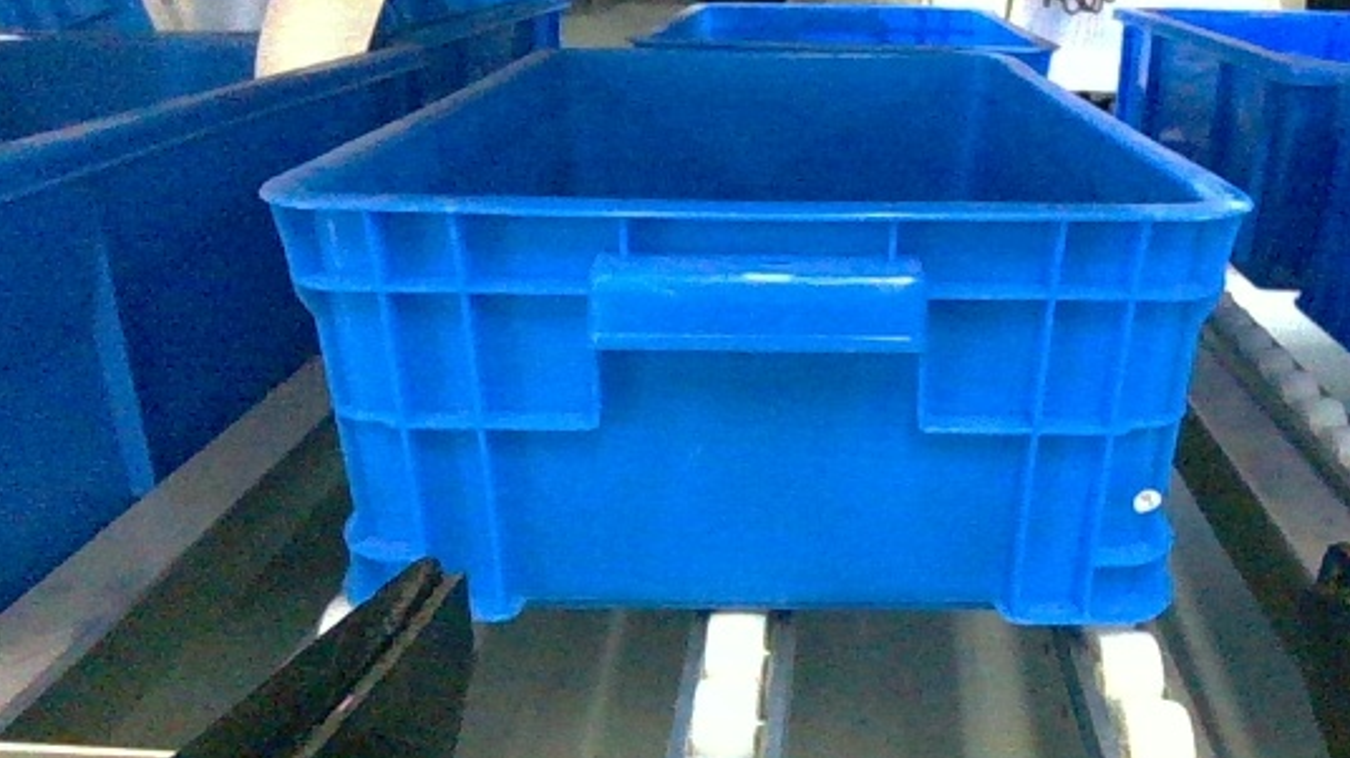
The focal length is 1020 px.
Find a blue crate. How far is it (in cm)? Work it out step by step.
Position in the image: (691, 331)
Edge pixels: (319, 331), (1196, 339)
Apparent size = sqrt((1196 - 319)**2 + (339 - 331)**2) = 877 px
Real size ~ 29.3 cm
Depth = focal length * real size / apparent size = 1020 * 29.3 / 877 = 34.1 cm
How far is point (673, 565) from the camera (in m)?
0.38
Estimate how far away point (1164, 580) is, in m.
0.38
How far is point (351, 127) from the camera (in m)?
0.62
